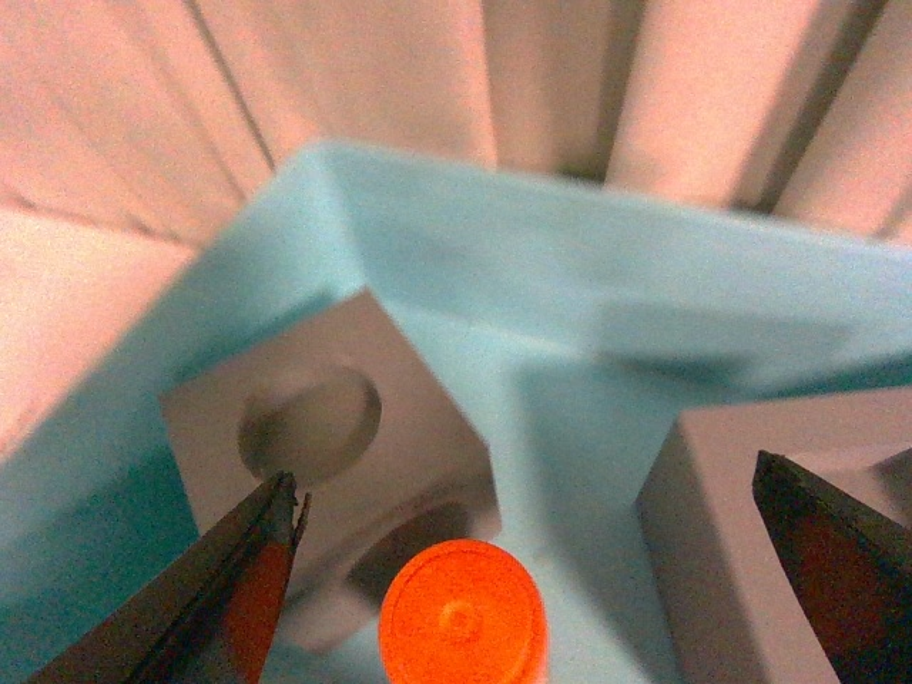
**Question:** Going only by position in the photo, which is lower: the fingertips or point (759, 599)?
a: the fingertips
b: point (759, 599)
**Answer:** b

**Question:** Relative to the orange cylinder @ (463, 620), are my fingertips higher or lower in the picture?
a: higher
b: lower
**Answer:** a

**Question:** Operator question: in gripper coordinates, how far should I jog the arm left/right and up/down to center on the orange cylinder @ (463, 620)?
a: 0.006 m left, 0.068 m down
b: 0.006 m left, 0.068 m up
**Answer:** a

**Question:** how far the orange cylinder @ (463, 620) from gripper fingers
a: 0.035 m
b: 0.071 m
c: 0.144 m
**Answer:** b

